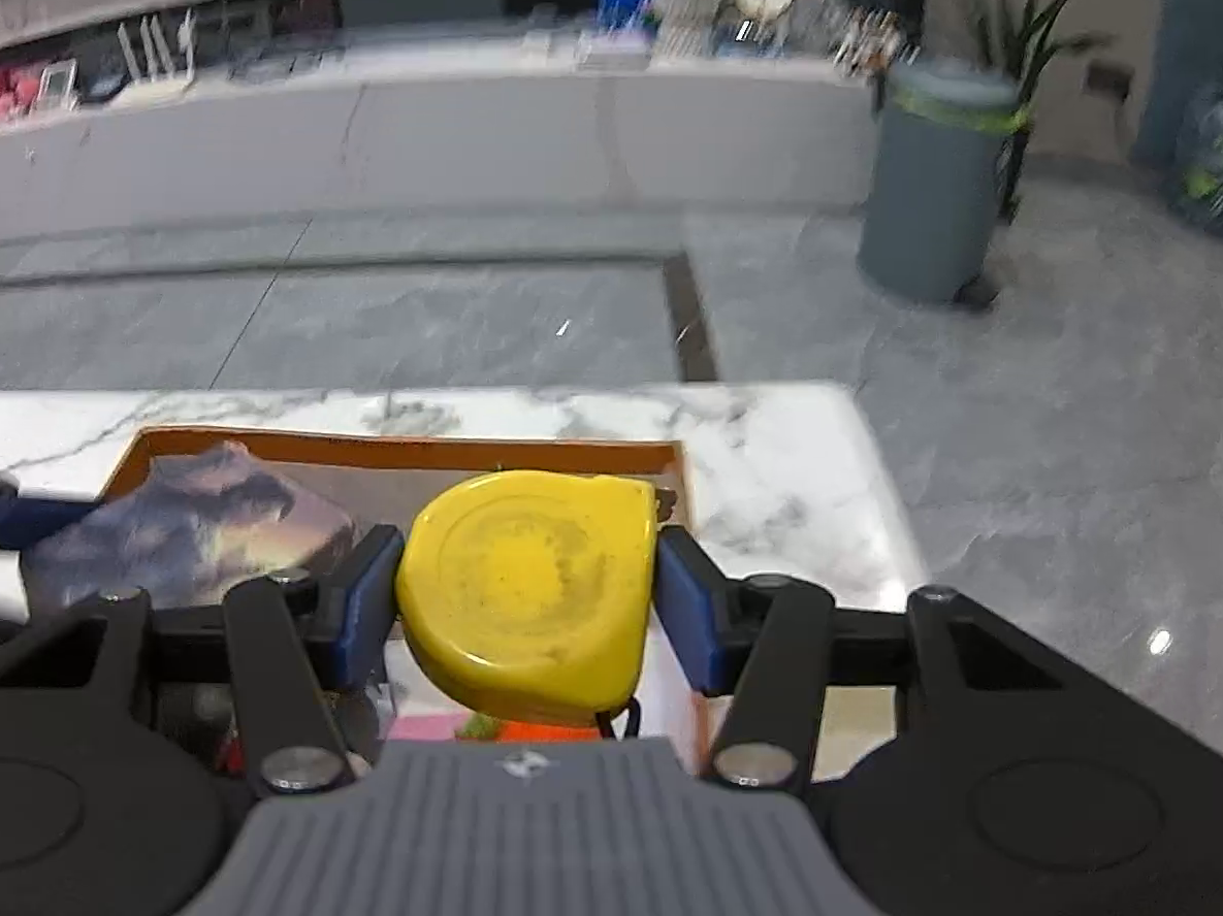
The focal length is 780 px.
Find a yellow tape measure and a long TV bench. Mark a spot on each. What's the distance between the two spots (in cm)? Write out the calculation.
Yellow tape measure: pixel (529, 584), depth ≈ 11.1 cm
Long TV bench: pixel (339, 140), depth ≈ 147.4 cm
Gap in the image plane ≈ 61.3 cm
Depth gap = 147.4 − 11.1 = 136.3 cm
Straight-line distance = √(gap in the image plane² + depth gap²) = √(61.3² + 136.3²) = 149.5 cm
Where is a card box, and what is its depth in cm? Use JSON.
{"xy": [194, 537], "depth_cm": 18.6}
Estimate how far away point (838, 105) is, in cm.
137.6
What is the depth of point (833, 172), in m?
1.458
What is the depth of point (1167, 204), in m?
1.594
